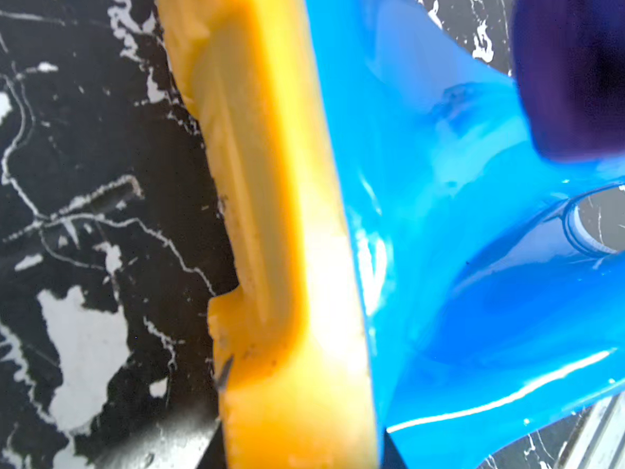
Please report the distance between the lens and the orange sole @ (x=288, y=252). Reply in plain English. In camera coordinates, the orange sole @ (x=288, y=252) has a depth of 64 mm.
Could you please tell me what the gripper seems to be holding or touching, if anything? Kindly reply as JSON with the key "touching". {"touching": "the yellow-orange part of the item, between the dark tips at the bottom edge"}
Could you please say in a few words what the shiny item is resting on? On a black, white-veined surface
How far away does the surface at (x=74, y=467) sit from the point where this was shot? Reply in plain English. Along the camera's viewing axis, the surface at (x=74, y=467) is 109 mm out.
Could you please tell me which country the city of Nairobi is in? Nairobi is in Kenya.
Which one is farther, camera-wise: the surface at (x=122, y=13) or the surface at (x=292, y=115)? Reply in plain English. Of the surface at (x=122, y=13) and the surface at (x=292, y=115), the one with the larger depth is the surface at (x=122, y=13).
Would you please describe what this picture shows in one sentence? A glossy blue item that looks like a rubber boot with a yellow-orange sole lies on a black surface with white marble-like veins, with a dark purple object at the upper right.
